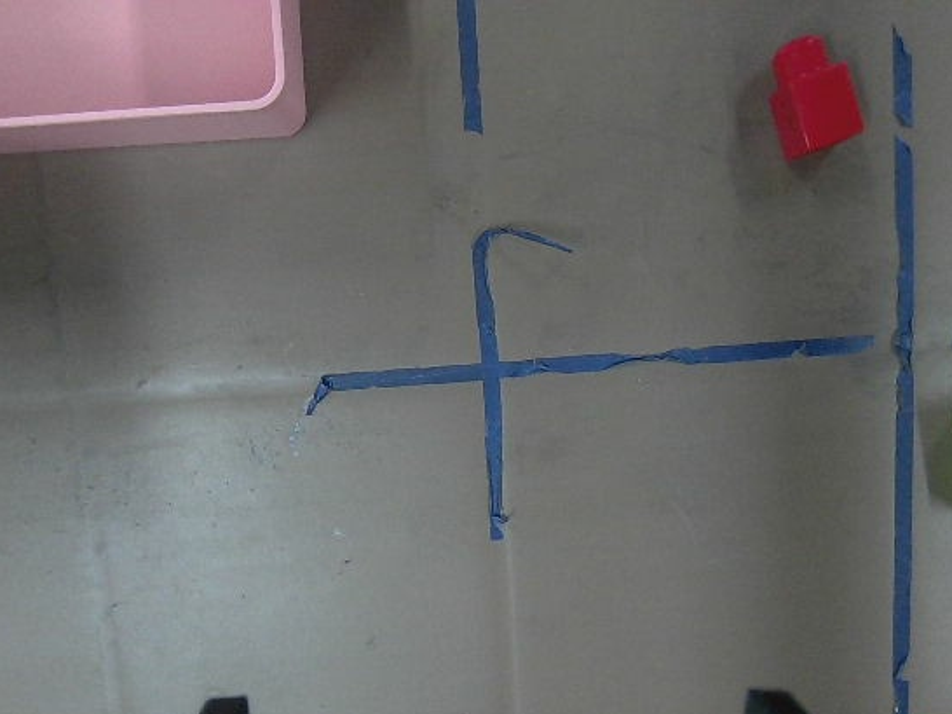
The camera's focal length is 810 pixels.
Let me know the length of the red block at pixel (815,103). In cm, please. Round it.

6 centimeters.

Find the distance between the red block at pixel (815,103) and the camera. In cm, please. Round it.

42 centimeters.

